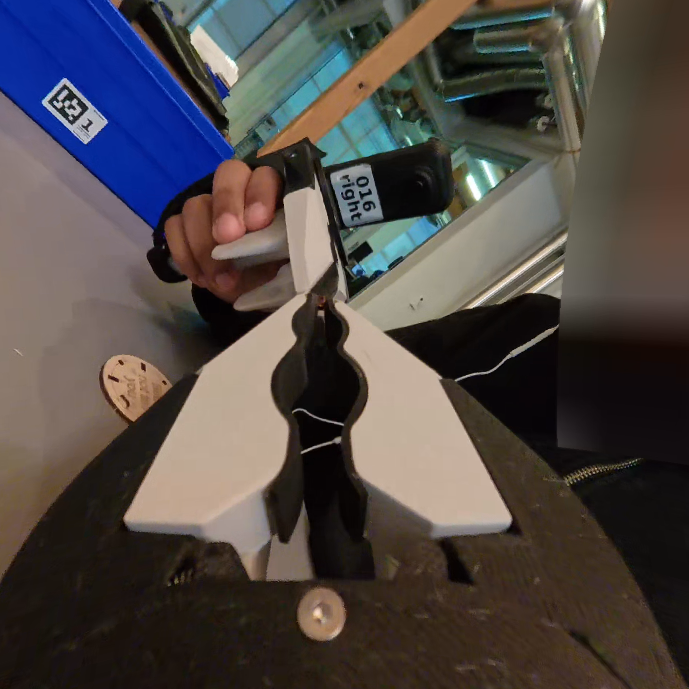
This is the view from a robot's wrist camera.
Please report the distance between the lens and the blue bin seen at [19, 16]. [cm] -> roughly 28.6 cm
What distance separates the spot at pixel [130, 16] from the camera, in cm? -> roughly 118.8 cm
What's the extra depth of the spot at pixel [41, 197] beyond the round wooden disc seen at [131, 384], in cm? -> roughly 4.6 cm
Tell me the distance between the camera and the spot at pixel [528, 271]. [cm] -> roughly 319.0 cm
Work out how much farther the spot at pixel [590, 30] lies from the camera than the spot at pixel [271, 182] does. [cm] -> roughly 189.4 cm
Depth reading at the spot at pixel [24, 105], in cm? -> roughly 31.9 cm
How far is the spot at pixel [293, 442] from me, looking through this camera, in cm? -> roughly 7.9 cm
